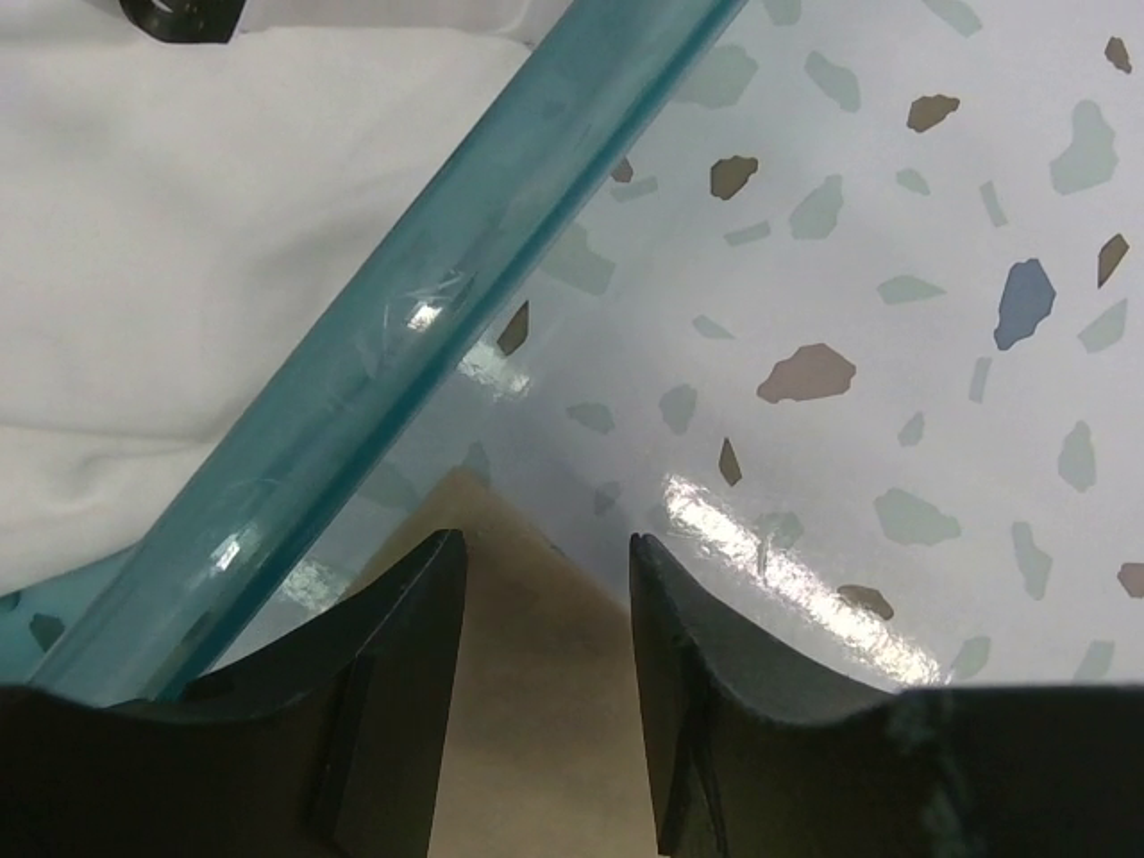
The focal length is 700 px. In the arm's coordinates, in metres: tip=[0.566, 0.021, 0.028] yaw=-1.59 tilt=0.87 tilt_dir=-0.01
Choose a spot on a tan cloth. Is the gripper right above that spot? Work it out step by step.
Tan cloth: pixel (542, 773)
Where the gripper would land: (547, 542)
Gap right in the image ≈ -0.001 m
Gap up in the image ≈ -0.054 m
Image right, in the arm's axes = (cos(yaw), sin(yaw)) = (cos(-1.59), sin(-1.59)) = (-0.019, -1.000)
Image up, in the arm's axes = (-sin(yaw), cos(yaw)) = (1.000, -0.019)
Move = gap right · image right + gap up · image up = -0.001 · (-0.019, -1.000) + (-0.054) · (1.000, -0.019) = (-0.054, 0.002) m
Target = tip + move = (0.566, 0.021) + (-0.054, 0.002) = (0.512, 0.023) m
Length of the move = √((-0.054)² + 0.002²) = 0.054 m
Lined up (within 0.02 m)? 0.054 ≥ 0.02, so no
